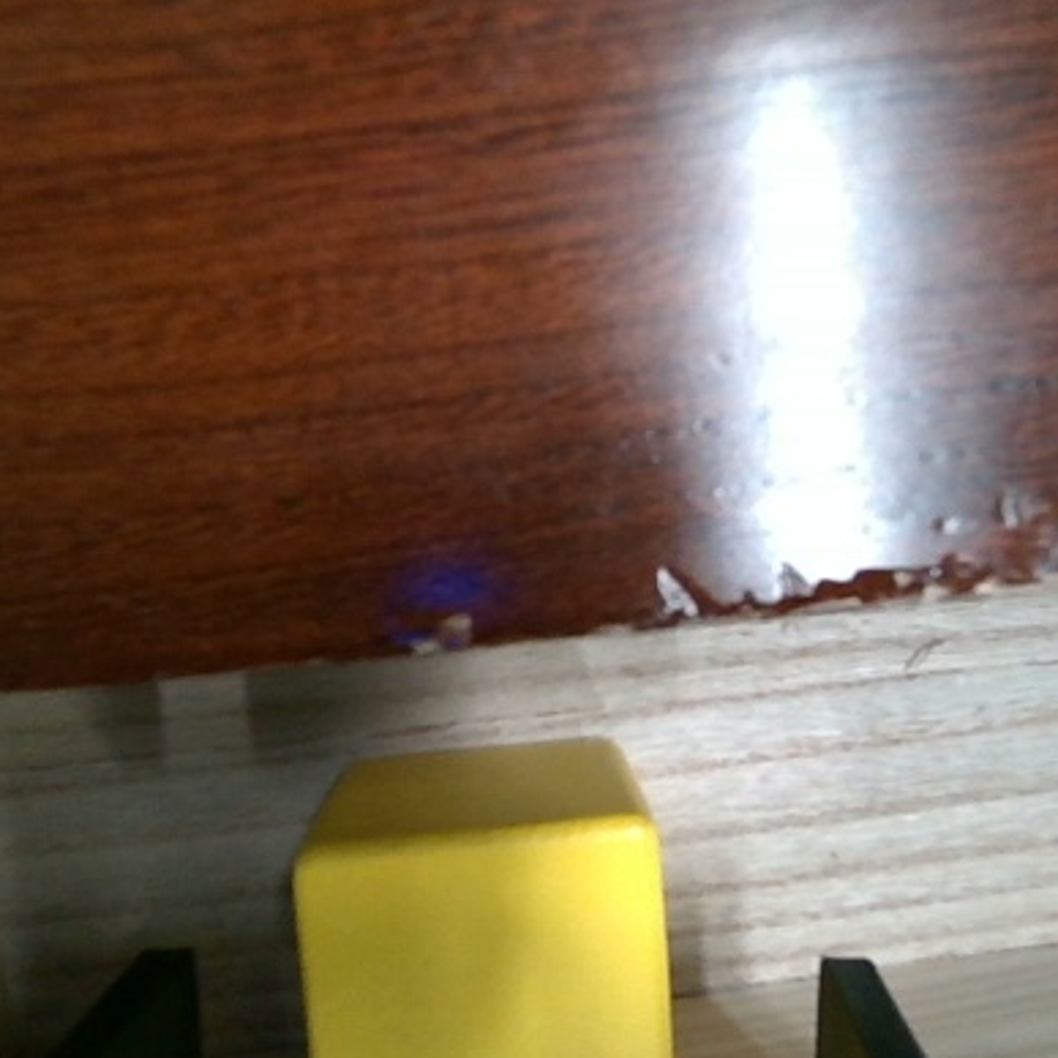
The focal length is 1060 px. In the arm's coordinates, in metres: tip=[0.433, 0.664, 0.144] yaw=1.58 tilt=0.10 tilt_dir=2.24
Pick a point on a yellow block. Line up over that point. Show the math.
Yellow block: pixel (481, 901)
Where the gripper would land: (518, 982)
Offset right in the image ~ -0.006 m
Offset up in the image ~ 0.020 m
Image right, in the arm's axes = (cos(yaw), sin(yaw)) = (cos(1.58), sin(1.58)) = (-0.009, 1.000)
Image up, in the arm's axes = (-sin(yaw), cos(yaw)) = (-1.000, -0.009)
Move = offset right * image right + offset up * image up = -0.006 * (-0.009, 1.000) + 0.020 * (-1.000, -0.009) = (-0.020, -0.006) m
Target = tip + move = (0.433, 0.664) + (-0.020, -0.006) = (0.413, 0.658) m
Length of the move = sqrt((-0.020)**2 + (-0.006)**2) = 0.021 m
Lined up already (within 0.02 m)? 0.021 >= 0.02, so no
